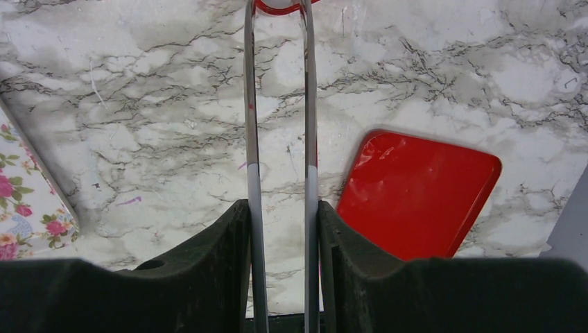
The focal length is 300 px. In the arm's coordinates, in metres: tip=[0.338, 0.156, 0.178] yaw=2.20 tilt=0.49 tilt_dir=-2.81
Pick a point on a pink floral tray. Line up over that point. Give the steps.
Pink floral tray: pixel (37, 216)
Spot straight below the gripper: (265, 123)
Offset right in the image ≈ -0.232 m
Offset up in the image ≈ -0.081 m
Image right, in the arm's axes = (cos(yaw), sin(yaw)) = (cos(2.20), sin(2.20)) = (-0.589, 0.808)
Image up, in the arm's axes = (-sin(yaw), cos(yaw)) = (-0.808, -0.589)
Move = offset right × image right + offset up × image up = -0.232 × (-0.589, 0.808) + (-0.081) × (-0.808, -0.589) = (0.202, -0.140) m
New position = tip + move = (0.338, 0.156) + (0.202, -0.140) = (0.540, 0.016) m
Distance to move = √(0.202² + (-0.140)²) = 0.246 m
Lined up to begin with (within 0.02 m)? 0.246 ≥ 0.02, so no
